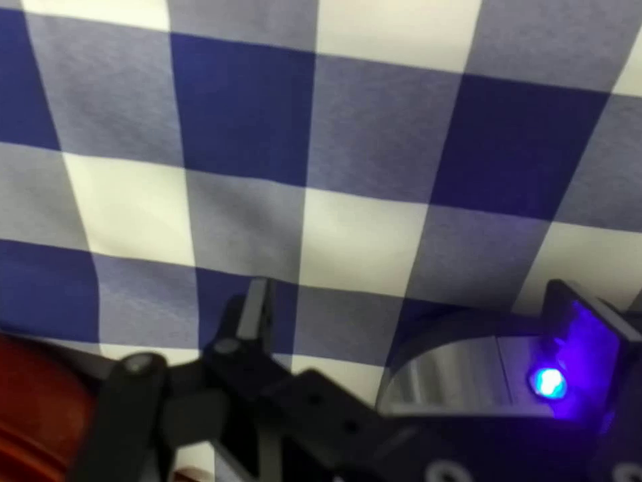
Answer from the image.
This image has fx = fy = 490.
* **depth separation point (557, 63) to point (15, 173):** 40mm
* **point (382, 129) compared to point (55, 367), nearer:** Point (382, 129)
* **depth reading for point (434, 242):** 170mm
